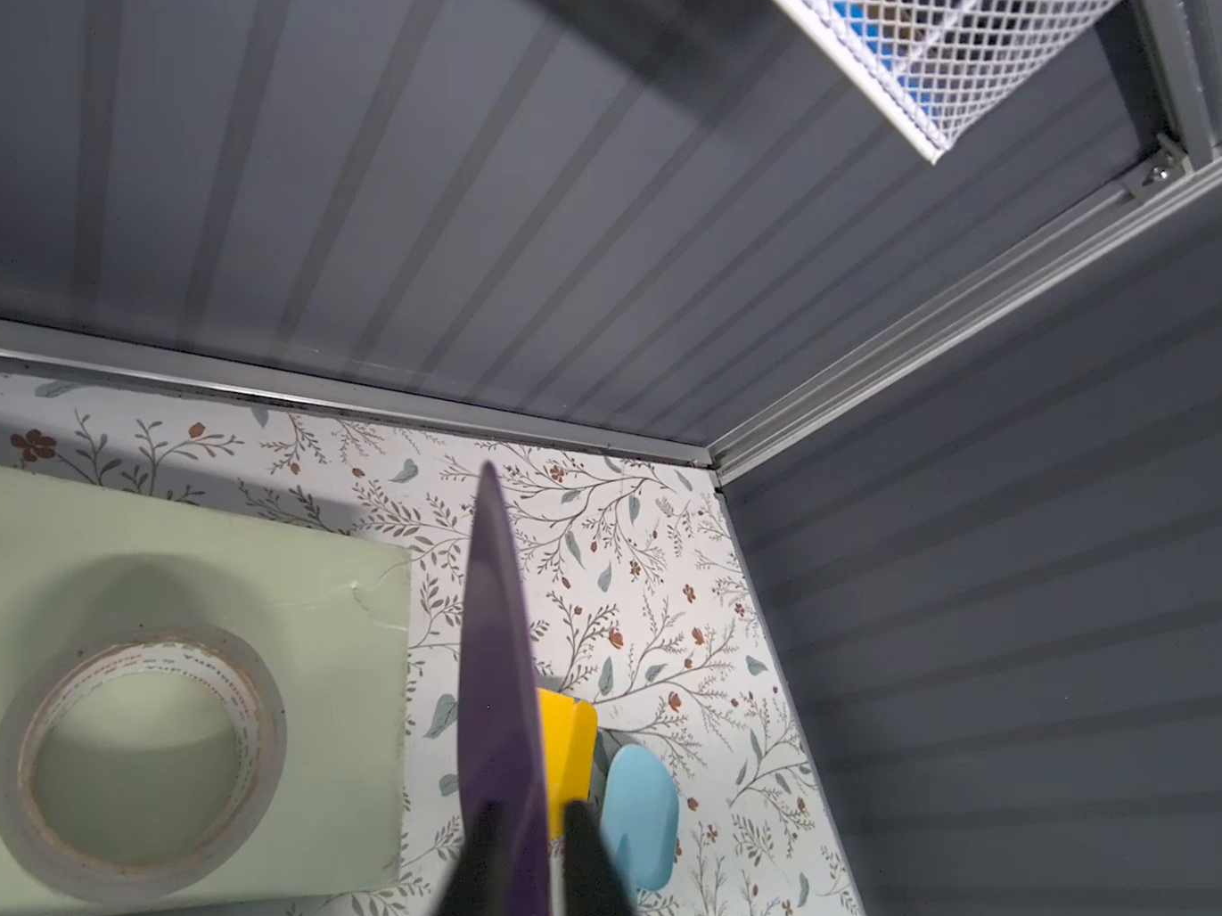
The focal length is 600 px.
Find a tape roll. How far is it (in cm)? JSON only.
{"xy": [200, 652], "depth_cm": 25.9}
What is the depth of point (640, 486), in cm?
61.6
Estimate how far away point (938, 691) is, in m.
0.565
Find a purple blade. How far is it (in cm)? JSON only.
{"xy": [504, 774], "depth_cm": 10.4}
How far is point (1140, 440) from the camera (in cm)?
46.3
